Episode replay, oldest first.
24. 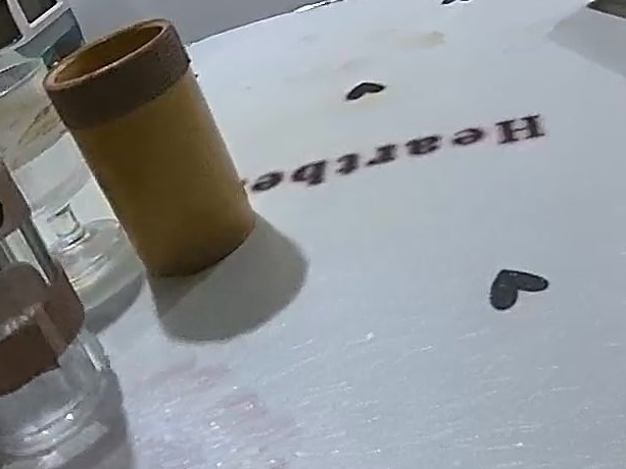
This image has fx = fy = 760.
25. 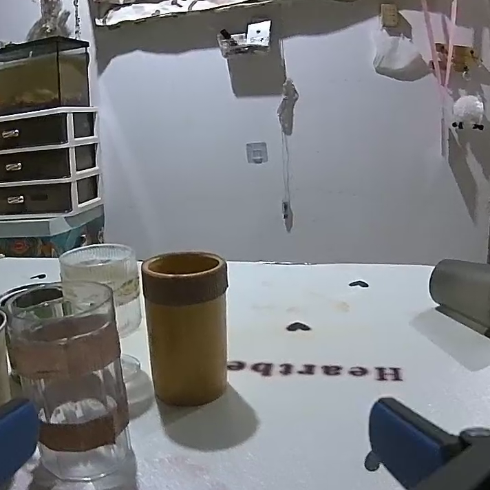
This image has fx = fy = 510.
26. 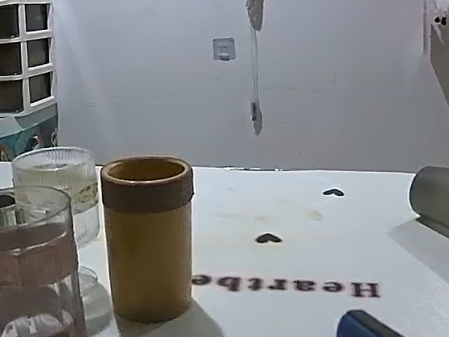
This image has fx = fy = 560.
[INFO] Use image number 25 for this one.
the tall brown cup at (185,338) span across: 6.6cm
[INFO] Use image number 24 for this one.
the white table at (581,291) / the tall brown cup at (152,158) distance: 20.7cm
